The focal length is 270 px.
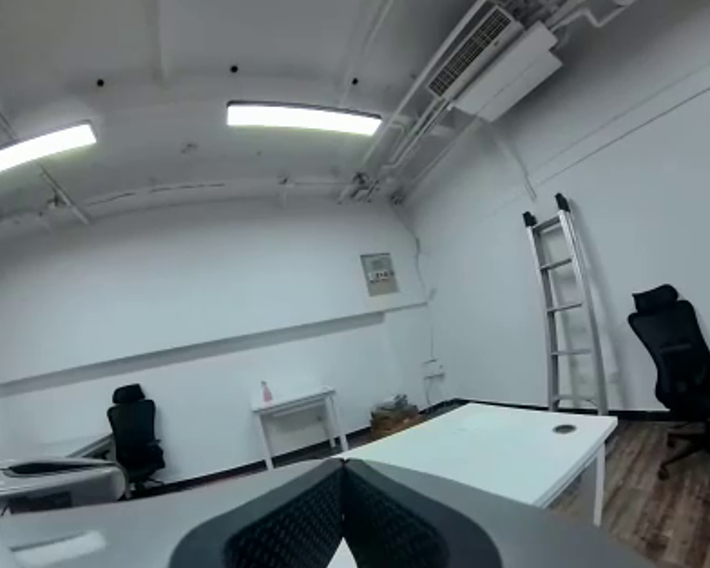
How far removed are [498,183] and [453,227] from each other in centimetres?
67.4

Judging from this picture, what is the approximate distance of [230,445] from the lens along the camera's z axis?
2.136 meters

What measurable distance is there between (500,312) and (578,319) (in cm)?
73.7

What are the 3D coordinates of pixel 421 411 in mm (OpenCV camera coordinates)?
(788, 1478, 2889)

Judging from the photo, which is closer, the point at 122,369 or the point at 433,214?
the point at 122,369

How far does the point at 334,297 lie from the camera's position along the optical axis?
2.883 meters

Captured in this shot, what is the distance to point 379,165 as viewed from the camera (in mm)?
3026

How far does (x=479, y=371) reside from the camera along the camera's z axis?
2.634m

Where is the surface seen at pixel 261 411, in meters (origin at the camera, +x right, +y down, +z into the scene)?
(-0.759, 1.003, 1.944)

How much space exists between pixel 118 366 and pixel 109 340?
0.825 ft

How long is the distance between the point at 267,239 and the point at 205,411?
1.815m

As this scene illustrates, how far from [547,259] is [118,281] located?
3.787 metres

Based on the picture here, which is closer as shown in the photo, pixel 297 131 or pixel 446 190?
pixel 297 131

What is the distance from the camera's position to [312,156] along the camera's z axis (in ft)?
8.989

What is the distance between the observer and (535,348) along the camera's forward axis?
2.067 m

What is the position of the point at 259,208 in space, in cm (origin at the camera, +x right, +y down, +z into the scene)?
(-100.7, -82.5, 285.4)

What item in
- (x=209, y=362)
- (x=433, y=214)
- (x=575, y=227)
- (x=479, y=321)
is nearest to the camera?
(x=575, y=227)

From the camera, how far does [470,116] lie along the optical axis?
2.407 m

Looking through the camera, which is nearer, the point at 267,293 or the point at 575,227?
the point at 575,227

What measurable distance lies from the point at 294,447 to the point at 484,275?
2.561 metres

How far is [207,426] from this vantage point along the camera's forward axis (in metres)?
2.116

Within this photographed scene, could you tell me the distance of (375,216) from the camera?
3394 millimetres

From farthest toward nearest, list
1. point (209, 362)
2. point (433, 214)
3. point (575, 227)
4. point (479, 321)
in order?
point (433, 214), point (479, 321), point (209, 362), point (575, 227)
